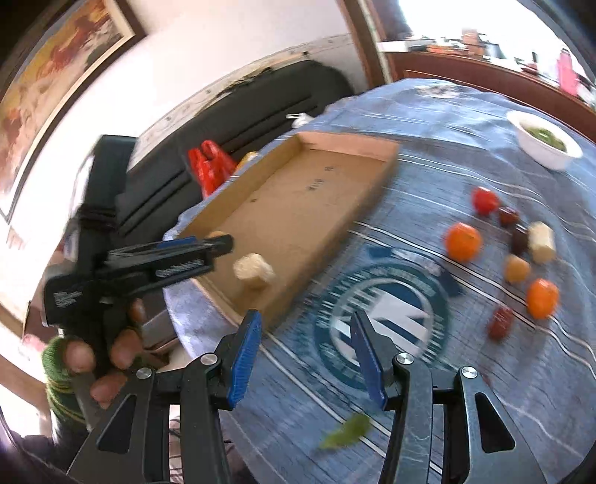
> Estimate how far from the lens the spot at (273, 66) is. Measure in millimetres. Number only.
1043
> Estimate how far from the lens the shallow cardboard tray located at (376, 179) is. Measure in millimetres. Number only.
240
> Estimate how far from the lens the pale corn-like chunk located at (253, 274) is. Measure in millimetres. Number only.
222
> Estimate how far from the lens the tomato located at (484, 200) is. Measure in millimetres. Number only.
183
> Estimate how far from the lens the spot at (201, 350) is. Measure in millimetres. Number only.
215
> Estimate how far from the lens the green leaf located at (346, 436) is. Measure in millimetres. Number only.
125
